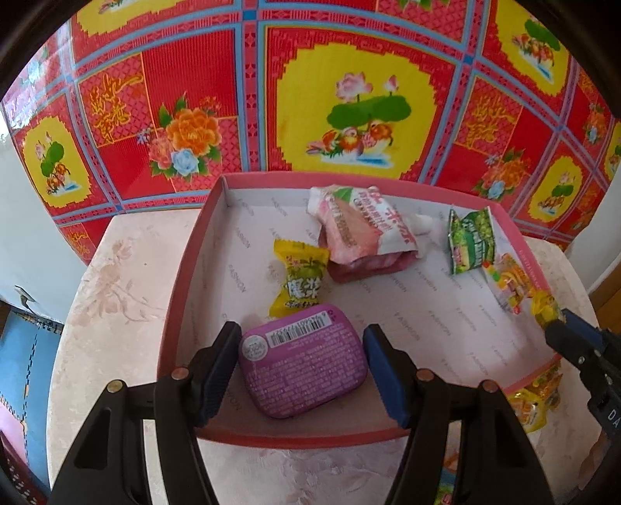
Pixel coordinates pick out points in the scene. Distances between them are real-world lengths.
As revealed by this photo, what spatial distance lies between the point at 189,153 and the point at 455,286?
230 mm

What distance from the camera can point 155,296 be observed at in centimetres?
14.0

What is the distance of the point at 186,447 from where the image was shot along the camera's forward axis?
43 mm

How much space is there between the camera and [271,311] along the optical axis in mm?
133

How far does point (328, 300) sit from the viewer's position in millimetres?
144

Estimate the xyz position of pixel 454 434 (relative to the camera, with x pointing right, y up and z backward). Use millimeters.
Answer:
(93, -102, -92)

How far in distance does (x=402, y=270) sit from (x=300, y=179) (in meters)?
0.102

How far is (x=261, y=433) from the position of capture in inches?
3.79

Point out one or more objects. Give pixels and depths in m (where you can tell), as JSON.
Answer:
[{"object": "green packet", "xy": [470, 241], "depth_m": 0.150}, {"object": "pink spouted pouch", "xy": [359, 229], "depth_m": 0.143}, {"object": "yellow twist-wrapped candy", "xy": [297, 280], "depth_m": 0.124}, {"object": "barcode label", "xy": [300, 329], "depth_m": 0.108}, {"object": "white floor", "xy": [137, 285], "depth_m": 0.143}, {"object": "clear orange packet", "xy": [509, 282]}]

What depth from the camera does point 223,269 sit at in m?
0.153

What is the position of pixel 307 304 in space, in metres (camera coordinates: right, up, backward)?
(0.004, -0.021, -0.125)

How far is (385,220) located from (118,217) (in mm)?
246

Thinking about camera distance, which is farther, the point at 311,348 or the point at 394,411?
the point at 311,348

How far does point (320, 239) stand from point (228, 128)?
103mm

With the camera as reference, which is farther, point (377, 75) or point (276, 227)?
point (276, 227)

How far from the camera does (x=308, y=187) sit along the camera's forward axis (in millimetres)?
182

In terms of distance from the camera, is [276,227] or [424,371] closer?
[424,371]

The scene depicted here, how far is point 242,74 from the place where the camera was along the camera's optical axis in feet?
0.367
